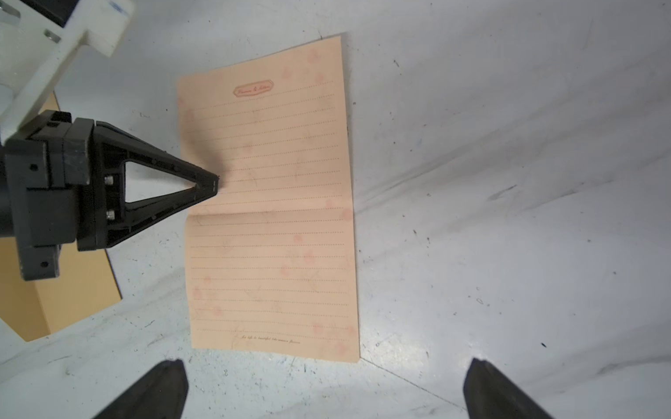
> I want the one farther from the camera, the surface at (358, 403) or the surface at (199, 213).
The surface at (199, 213) is the farther one.
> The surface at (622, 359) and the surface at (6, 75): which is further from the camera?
The more distant is the surface at (622, 359).
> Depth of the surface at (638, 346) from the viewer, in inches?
6.5 inches from the camera.
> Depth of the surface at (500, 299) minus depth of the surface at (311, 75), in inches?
Approximately -1.2 inches.
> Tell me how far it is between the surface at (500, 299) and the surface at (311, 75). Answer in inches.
Around 7.4 inches.
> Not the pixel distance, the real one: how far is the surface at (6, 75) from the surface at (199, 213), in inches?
5.1 inches
